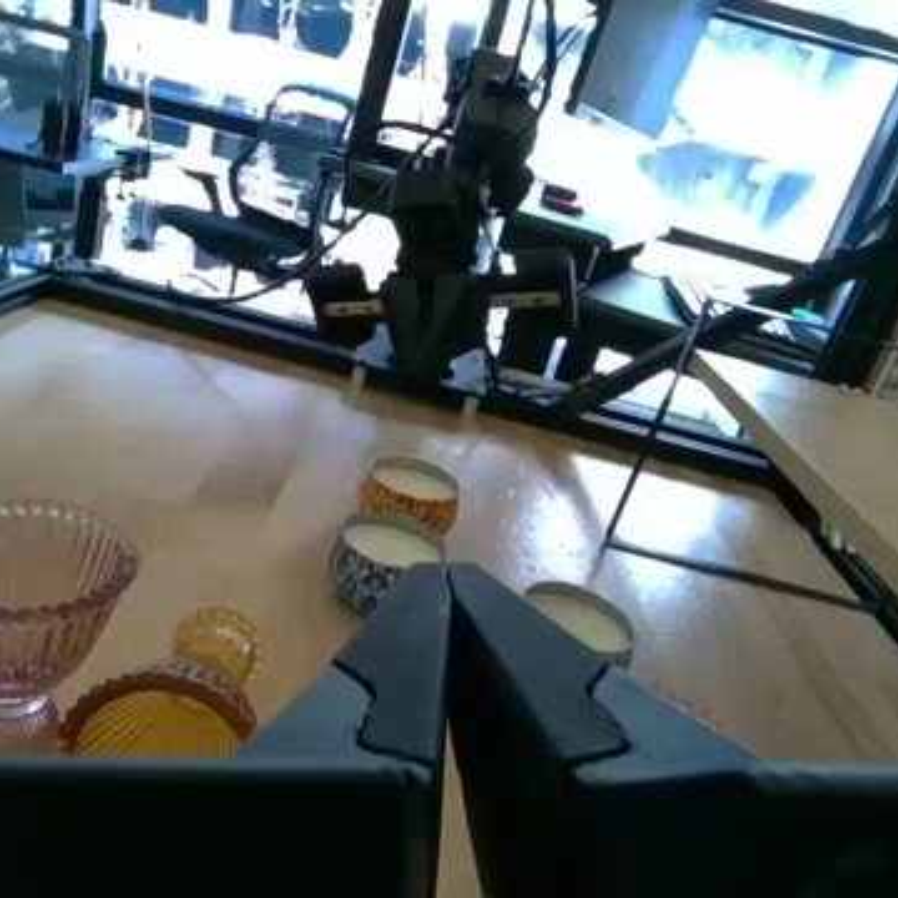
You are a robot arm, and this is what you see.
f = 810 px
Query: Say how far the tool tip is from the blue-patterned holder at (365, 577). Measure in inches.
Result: 11.8 inches
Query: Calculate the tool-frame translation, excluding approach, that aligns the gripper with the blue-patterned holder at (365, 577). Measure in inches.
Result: left 0.4 inches, down 5.5 inches
